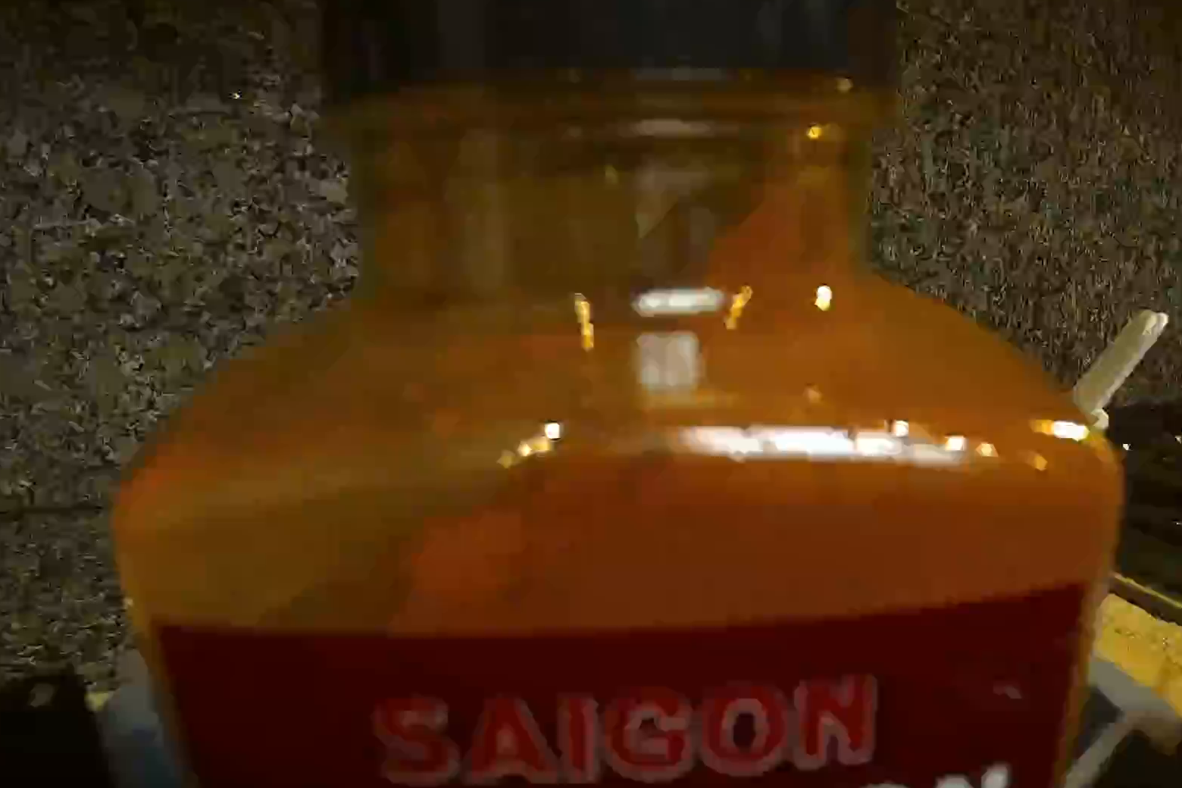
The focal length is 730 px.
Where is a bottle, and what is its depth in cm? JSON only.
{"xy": [611, 605], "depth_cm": 4.9}
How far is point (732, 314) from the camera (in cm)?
6.0
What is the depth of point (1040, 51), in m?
0.601
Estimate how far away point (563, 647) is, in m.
0.049
